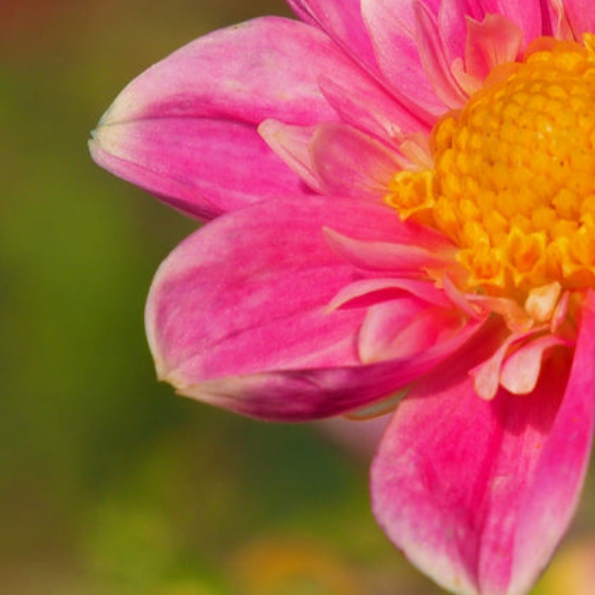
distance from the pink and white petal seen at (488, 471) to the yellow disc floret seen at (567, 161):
0.03 m
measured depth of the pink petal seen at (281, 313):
0.22 m
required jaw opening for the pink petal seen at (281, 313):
0.02 m
